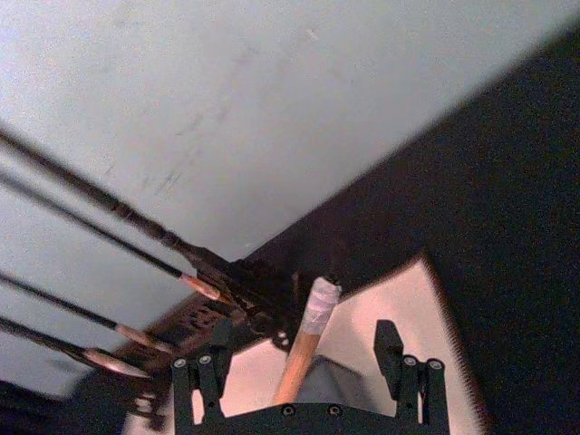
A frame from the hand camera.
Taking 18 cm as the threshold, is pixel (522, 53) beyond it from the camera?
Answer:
Yes
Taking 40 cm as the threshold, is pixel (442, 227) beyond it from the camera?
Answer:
No
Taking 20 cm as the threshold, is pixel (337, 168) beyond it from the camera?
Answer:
Yes
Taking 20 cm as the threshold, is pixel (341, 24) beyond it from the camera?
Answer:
Yes
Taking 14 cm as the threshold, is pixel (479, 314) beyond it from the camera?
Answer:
Yes
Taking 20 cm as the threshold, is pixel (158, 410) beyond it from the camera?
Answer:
Yes
